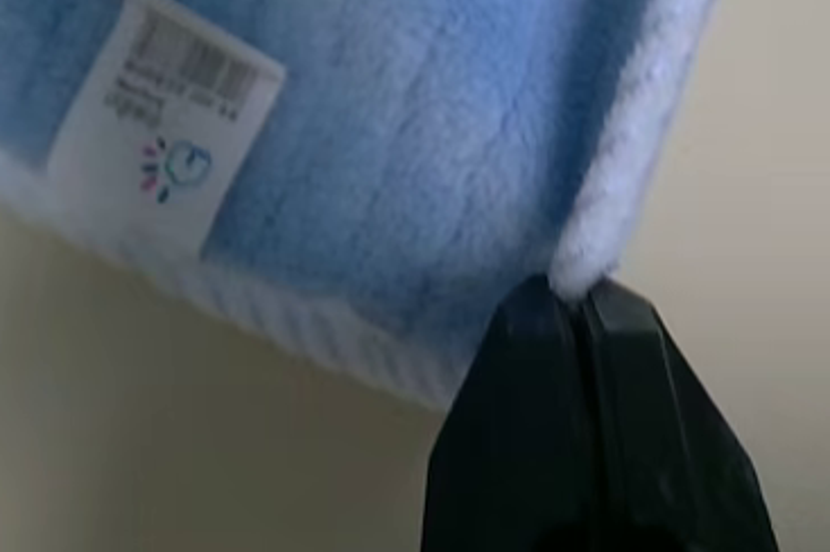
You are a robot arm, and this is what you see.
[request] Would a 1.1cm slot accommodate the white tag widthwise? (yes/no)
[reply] no
